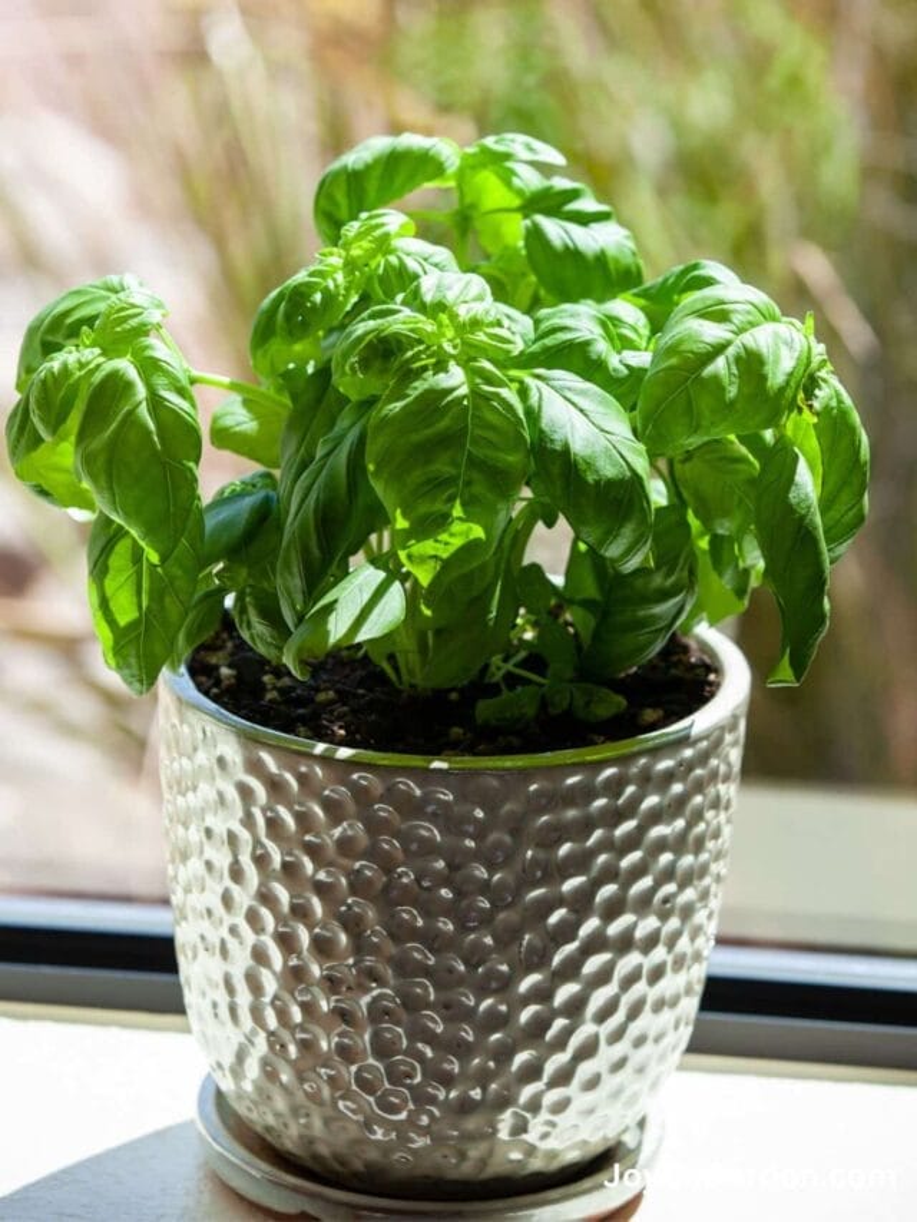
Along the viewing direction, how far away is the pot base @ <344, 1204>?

approx. 70.4 cm

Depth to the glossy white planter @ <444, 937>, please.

approx. 65.2 cm

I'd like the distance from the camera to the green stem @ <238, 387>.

approx. 68.4 cm

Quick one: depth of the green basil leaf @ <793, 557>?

approx. 62.4 cm

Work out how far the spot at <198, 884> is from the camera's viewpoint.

approx. 68.8 cm

